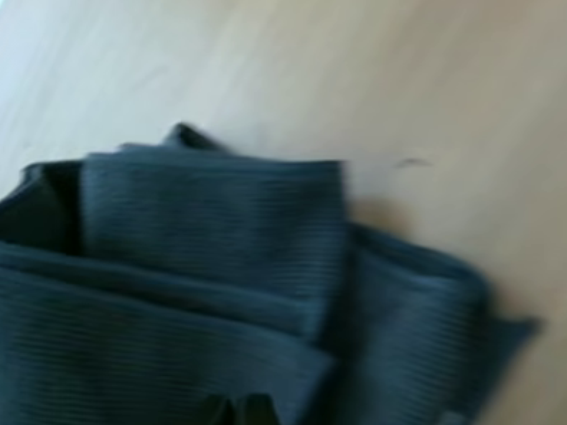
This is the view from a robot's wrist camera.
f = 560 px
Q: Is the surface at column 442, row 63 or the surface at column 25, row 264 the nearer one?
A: the surface at column 25, row 264
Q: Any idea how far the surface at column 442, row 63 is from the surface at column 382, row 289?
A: about 9.8 cm
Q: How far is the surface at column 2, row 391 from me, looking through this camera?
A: about 17.9 cm
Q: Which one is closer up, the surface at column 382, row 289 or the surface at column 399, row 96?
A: the surface at column 382, row 289
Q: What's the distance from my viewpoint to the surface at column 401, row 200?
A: about 21.7 cm
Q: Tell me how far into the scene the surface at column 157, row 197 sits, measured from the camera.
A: about 20.9 cm
